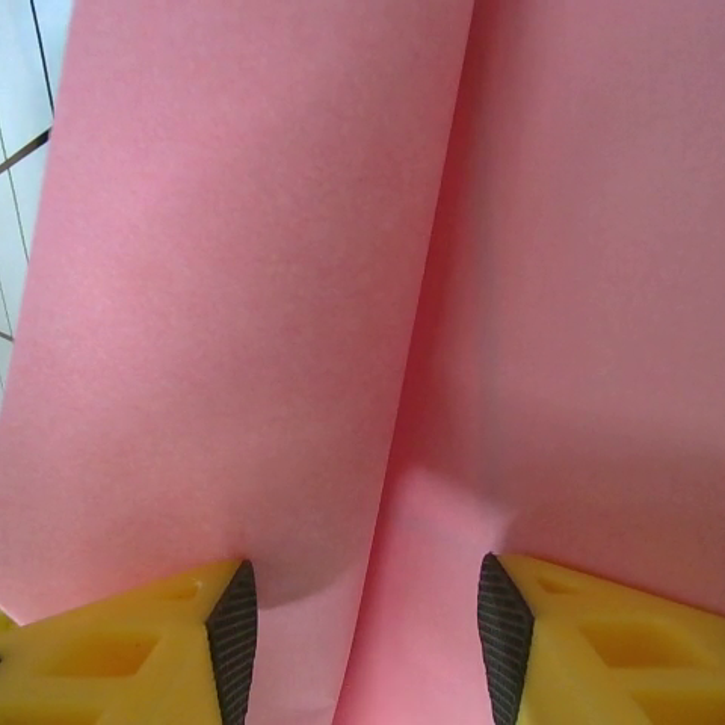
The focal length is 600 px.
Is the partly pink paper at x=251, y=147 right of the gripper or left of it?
Left.
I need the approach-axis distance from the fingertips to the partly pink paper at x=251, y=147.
0.5 inches.
